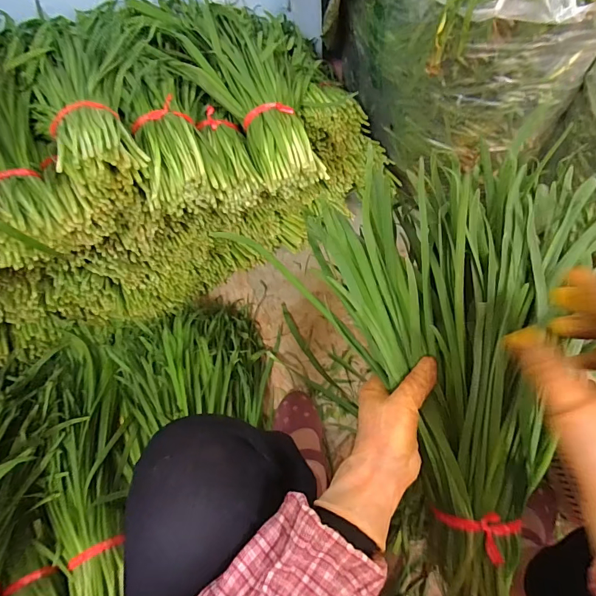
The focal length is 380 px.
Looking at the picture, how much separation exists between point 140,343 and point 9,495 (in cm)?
29.4

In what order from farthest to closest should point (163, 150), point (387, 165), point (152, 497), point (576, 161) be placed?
1. point (387, 165)
2. point (576, 161)
3. point (163, 150)
4. point (152, 497)

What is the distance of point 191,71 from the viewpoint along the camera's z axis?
594 millimetres

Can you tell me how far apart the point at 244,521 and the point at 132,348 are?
0.507 meters

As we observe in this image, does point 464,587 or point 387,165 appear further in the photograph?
point 387,165

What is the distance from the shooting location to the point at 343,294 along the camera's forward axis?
36.6 cm

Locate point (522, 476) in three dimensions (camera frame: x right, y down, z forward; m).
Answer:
(0.209, 0.166, 0.349)

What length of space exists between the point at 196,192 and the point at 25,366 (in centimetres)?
44.4

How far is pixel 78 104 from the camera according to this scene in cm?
51.4

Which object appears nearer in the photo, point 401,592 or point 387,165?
point 401,592

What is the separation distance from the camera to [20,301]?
25.39 inches

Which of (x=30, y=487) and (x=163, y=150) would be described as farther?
(x=30, y=487)

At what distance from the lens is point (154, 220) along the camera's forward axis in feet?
1.979

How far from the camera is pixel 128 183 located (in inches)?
20.12

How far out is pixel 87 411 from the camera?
25.63 inches

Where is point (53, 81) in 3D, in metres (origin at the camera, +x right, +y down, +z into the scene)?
(-0.340, -0.300, 0.541)

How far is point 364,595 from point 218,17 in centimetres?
83.3

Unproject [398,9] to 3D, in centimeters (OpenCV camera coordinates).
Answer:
(15.3, -44.0, 58.1)

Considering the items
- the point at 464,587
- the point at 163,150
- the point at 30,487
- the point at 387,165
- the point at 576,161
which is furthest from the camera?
the point at 387,165

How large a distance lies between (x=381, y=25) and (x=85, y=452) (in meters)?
0.839

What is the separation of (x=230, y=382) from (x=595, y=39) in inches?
31.65

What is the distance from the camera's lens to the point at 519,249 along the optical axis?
0.343 meters

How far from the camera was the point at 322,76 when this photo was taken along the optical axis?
71.6 cm
